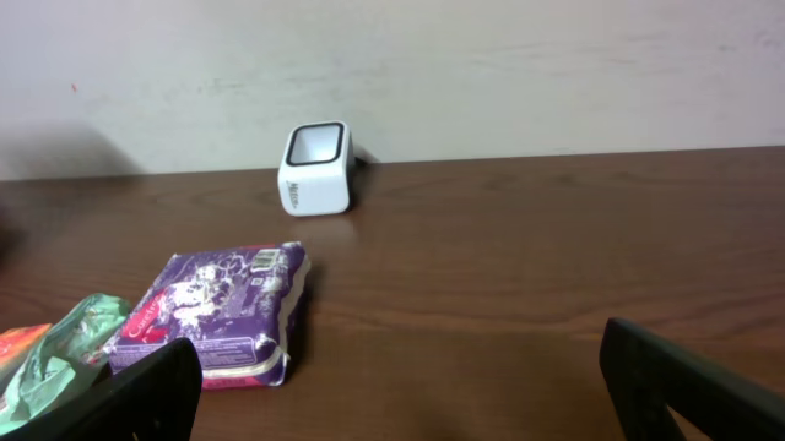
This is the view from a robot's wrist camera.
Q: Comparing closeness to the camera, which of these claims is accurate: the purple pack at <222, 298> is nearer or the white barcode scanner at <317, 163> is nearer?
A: the purple pack is nearer
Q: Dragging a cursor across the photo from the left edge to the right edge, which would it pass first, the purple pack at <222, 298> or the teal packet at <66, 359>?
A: the teal packet
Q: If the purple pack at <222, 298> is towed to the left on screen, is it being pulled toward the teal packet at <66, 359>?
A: yes
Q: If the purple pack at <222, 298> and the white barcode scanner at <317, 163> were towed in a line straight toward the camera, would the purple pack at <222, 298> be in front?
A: yes
